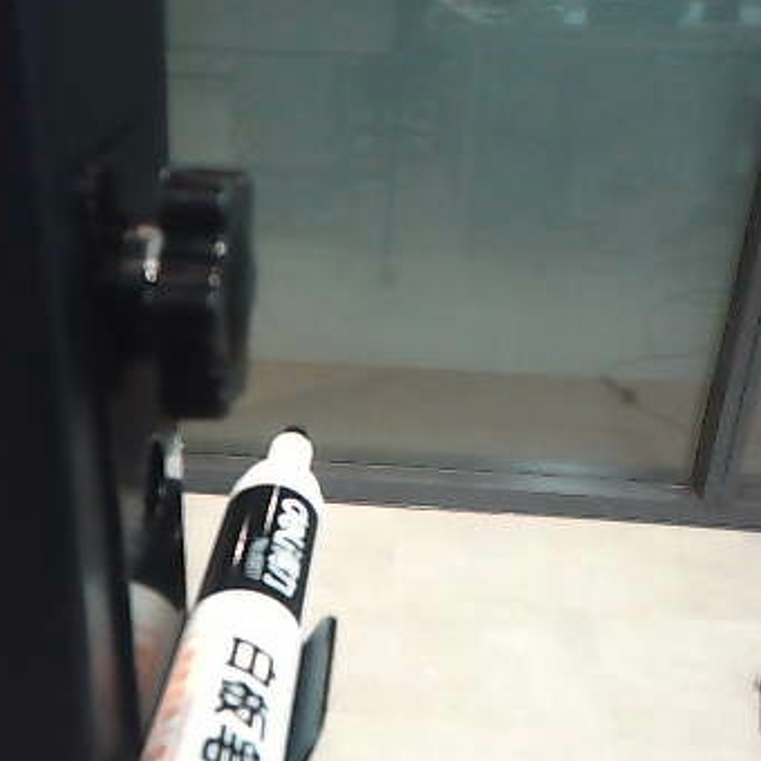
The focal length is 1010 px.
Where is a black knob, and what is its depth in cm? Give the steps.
Location: (186, 260)
Opposite edges: (185, 168), (185, 417)
Apparent size = 417 − 168 = 249 px
True size ≈ 2.0 cm
Distance = focal length × true size ÷ apparent size = 1010 × 2.0 ÷ 249 = 8.1 cm
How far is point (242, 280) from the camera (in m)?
0.09
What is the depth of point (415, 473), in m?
1.61
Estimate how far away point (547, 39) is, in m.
1.31
